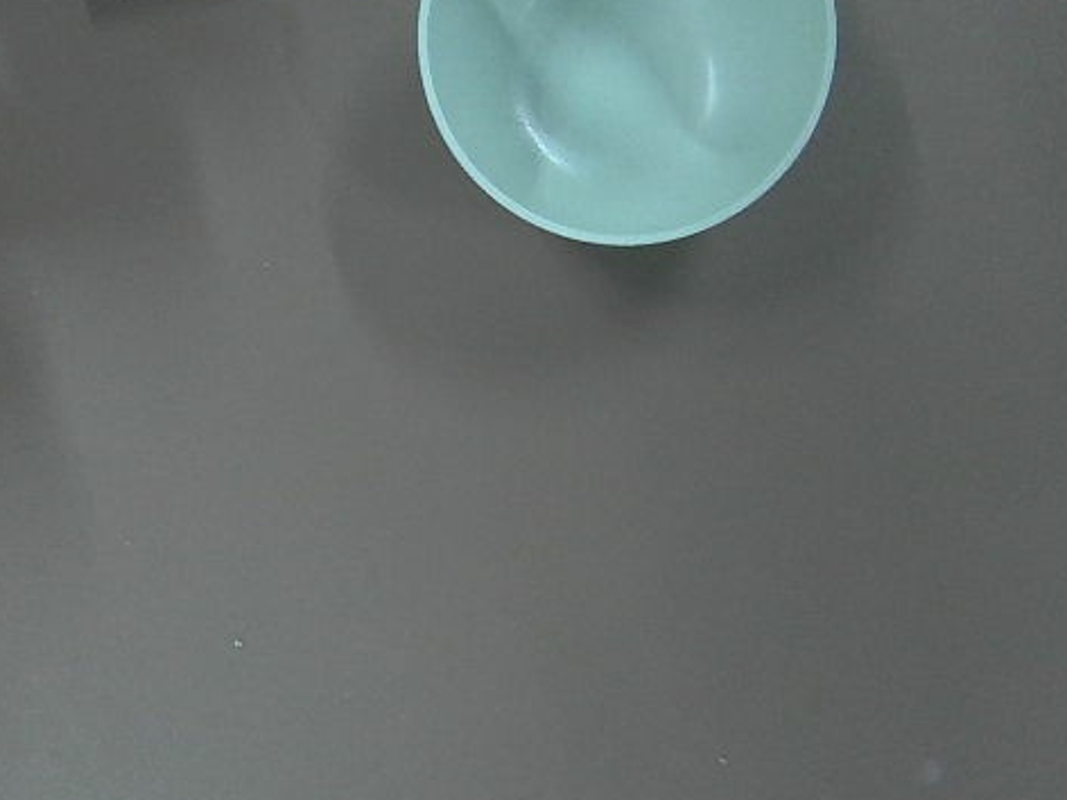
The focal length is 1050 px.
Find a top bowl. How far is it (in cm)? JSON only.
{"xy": [627, 21], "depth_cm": 39.6}
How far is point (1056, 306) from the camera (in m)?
0.39
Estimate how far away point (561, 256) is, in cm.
39.7
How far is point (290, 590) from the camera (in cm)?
39.8
